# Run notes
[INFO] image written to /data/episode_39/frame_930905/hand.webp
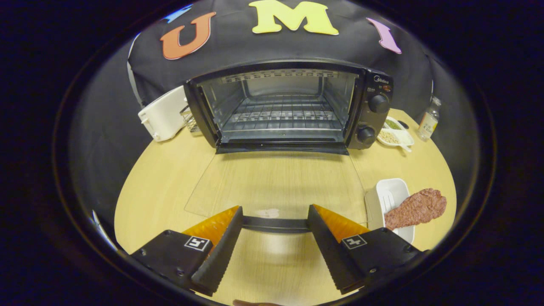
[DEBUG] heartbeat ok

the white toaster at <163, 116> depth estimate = 12.8 inches.
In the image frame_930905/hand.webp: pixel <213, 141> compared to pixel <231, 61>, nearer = Pixel <213, 141>.
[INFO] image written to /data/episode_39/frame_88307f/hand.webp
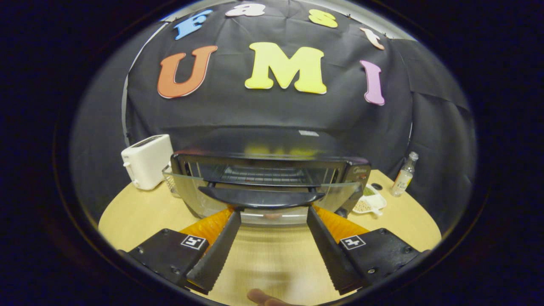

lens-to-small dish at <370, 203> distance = 12.8 inches.
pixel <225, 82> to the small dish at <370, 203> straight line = 28.9 inches.
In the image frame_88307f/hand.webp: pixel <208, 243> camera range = 2.6 inches.
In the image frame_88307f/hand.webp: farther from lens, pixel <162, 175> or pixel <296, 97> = Pixel <296, 97>.
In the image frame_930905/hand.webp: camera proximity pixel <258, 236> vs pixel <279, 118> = Pixel <258, 236>.
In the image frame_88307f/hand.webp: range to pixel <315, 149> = 9.2 inches.
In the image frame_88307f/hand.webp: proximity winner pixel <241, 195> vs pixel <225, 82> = Pixel <241, 195>.
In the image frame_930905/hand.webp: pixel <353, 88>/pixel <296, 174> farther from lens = Pixel <296, 174>.
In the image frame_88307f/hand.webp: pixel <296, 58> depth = 17.8 inches.
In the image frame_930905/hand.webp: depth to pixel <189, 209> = 7.9 inches.
